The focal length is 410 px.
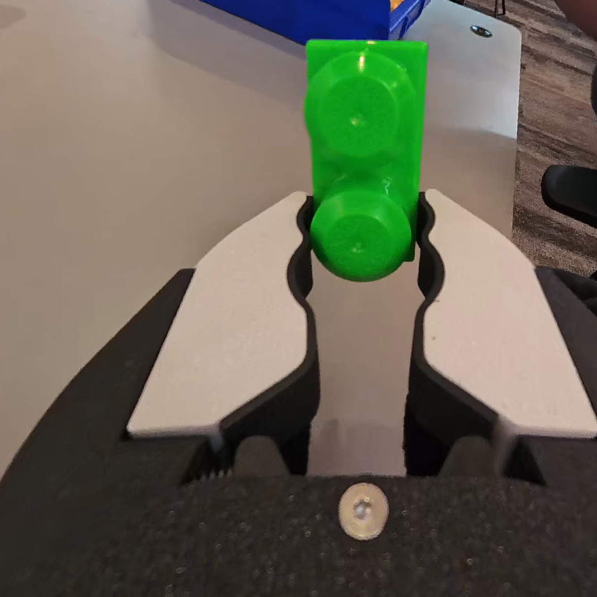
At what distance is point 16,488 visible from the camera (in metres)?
0.068

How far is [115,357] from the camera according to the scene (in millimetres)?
82

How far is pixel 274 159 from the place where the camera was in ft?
1.004

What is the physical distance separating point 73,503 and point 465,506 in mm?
50

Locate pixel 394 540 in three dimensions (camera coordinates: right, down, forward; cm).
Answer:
(1.2, 2.7, 5.1)

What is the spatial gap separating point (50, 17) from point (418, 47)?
1.342ft

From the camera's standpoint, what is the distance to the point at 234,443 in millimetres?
71

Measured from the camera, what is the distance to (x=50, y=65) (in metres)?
0.327

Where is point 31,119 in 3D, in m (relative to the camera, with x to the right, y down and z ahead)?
(-0.175, -0.124, 0.295)

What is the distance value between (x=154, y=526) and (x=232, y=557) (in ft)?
0.033

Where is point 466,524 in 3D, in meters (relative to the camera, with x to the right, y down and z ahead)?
(0.020, 0.026, 0.050)

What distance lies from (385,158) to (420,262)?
0.027 meters

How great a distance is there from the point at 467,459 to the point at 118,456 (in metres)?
0.049

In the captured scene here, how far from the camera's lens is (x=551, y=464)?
0.187 ft

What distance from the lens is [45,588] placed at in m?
0.059

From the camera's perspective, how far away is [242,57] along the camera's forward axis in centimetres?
37.2

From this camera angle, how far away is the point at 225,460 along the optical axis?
0.073 meters
